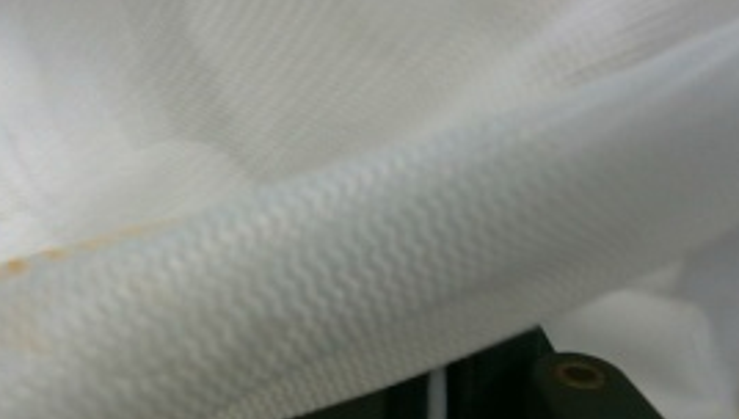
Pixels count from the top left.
Tell me the distance from the viewpoint to the surface at (x=398, y=50). Measure in cm.
The depth is 16.9 cm.

Please tell me the depth of the surface at (x=588, y=409) as seen from the camera. Measure in cm.
Roughly 6.4 cm.

Can you tell how far the surface at (x=605, y=409) is from the camera, in cm?
6.4 cm or so.

